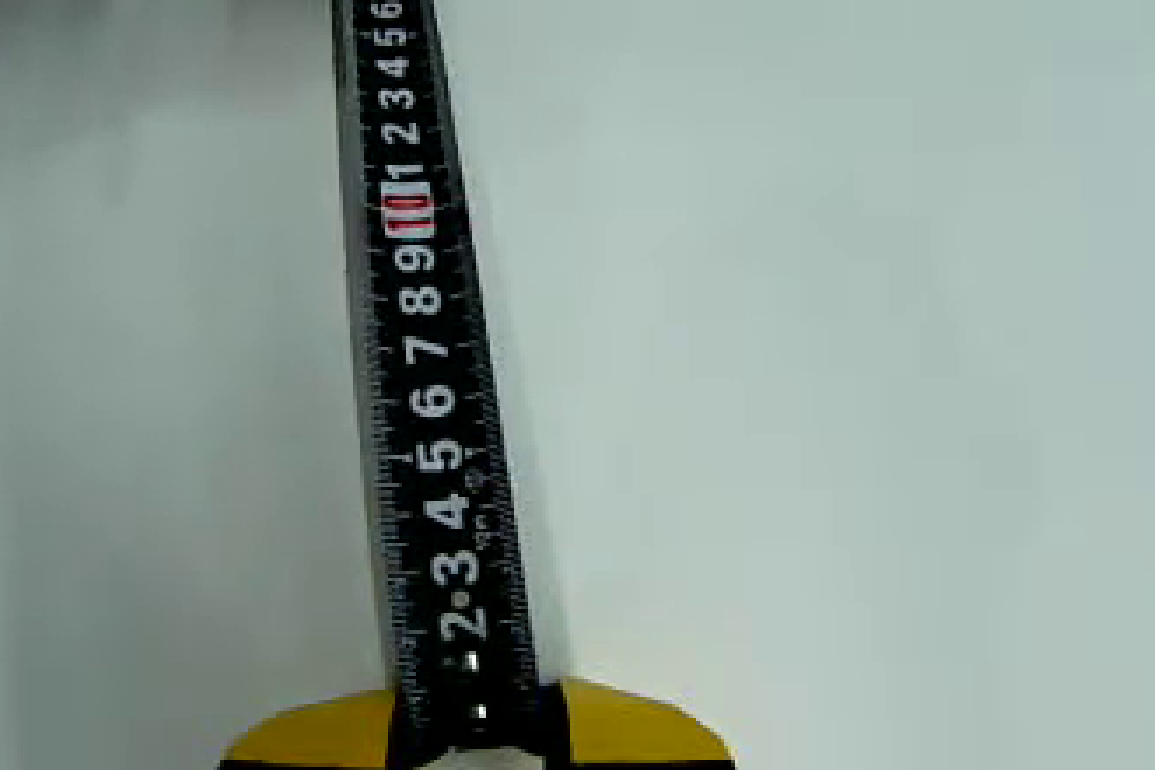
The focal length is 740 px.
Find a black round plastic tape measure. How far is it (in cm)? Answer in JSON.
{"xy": [446, 523], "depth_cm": 11.5}
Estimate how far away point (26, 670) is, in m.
0.13
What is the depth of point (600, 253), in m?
0.15
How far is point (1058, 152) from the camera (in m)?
0.15
